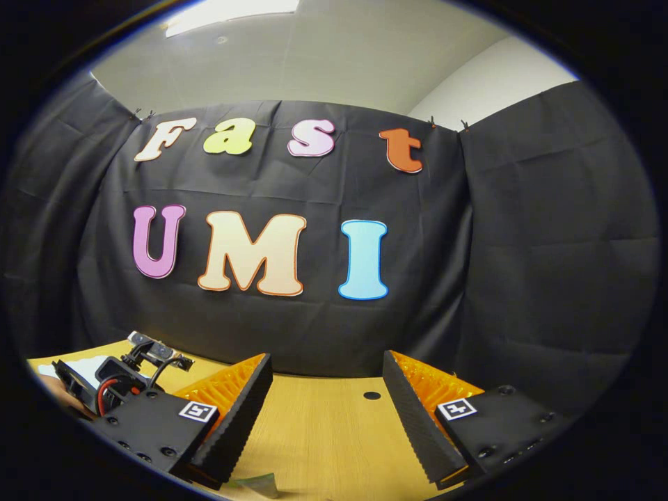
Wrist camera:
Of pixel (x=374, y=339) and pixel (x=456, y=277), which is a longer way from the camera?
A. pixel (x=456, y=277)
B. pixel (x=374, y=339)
A.
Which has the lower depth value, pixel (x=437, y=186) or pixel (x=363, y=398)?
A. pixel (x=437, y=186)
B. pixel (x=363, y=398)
B.
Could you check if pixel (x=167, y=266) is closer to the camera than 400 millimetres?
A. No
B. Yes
A.
